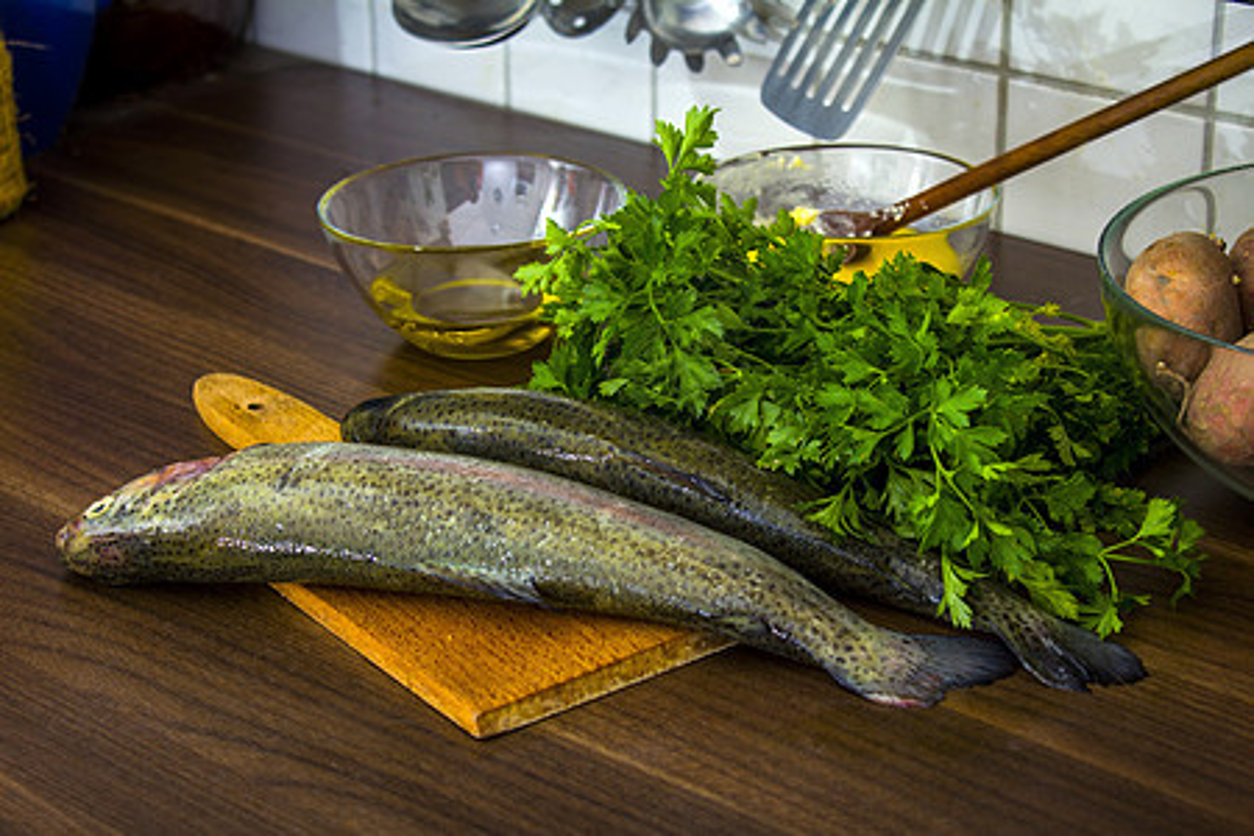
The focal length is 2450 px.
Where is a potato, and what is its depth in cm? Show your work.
Location: (1185, 302)
Opposite edges: (1182, 377), (1188, 232)
Span in the image = sqrt((1188 - 1182)^2 + (377 - 232)^2) = 145 px
True span ≈ 5.5 cm
Depth = focal length * true span / span in the image = 2450 * 5.5 / 145 = 92.9 cm
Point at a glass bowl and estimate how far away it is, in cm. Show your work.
Location: (458, 243)
Opposite edges: (344, 268), (622, 204)
Span in the image = sqrt((622 - 344)^2 + (268 - 204)^2) = 285 px
True span ≈ 13.7 cm
Depth = focal length * true span / span in the image = 2450 * 13.7 / 285 = 117.8 cm
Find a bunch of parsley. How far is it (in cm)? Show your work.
Location: (870, 388)
Opposite edges: (553, 232), (1199, 555)
Span in the image = sqrt((1199 - 553)^2 + (555 - 232)^2) = 722 px
True span ≈ 27.4 cm
Depth = focal length * true span / span in the image = 2450 * 27.4 / 722 = 93.0 cm
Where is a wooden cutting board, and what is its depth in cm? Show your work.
Location: (455, 631)
Opposite edges: (193, 397), (594, 698)
Span in the image = sqrt((594 - 193)^2 + (698 - 397)^2) = 501 px
True span ≈ 18.3 cm
Depth = focal length * true span / span in the image = 2450 * 18.3 / 501 = 89.5 cm
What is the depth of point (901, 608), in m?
0.911
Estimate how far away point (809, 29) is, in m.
1.254
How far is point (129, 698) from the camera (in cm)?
88.8
